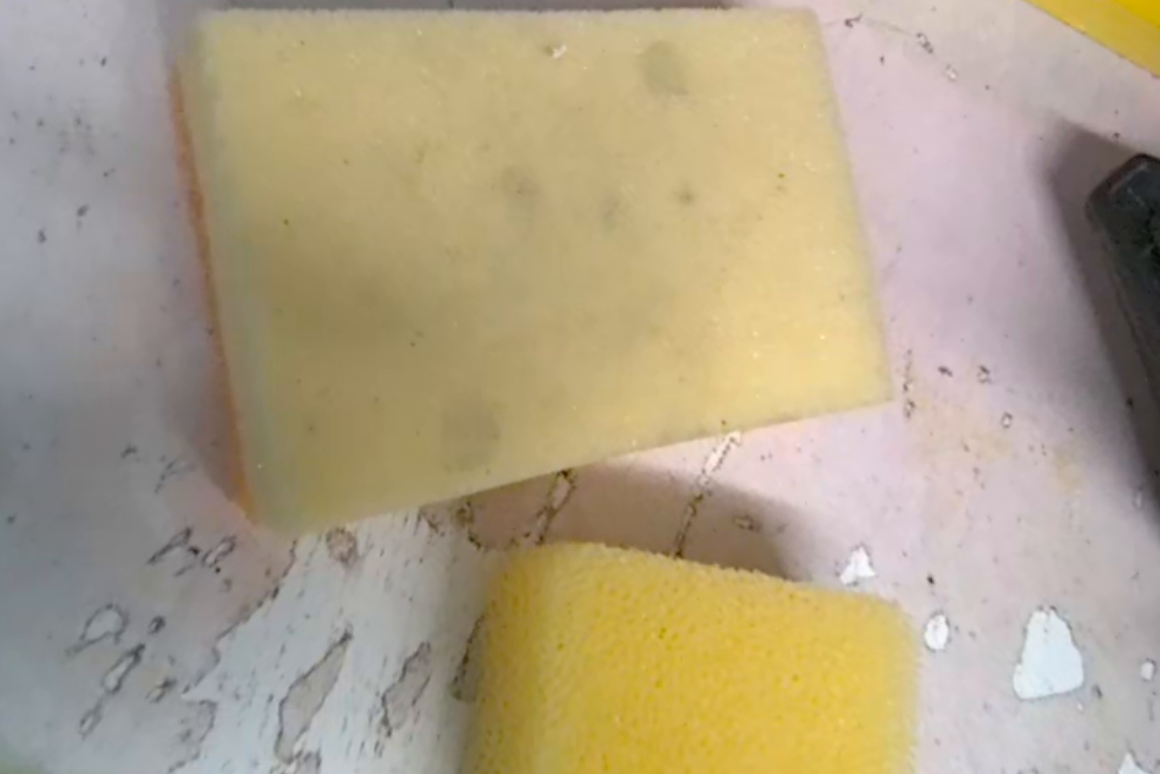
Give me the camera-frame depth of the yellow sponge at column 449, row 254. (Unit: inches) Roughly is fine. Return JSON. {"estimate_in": 7}
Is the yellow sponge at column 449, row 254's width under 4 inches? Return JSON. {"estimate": true}
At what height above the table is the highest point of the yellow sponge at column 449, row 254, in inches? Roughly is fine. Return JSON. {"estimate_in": 1}
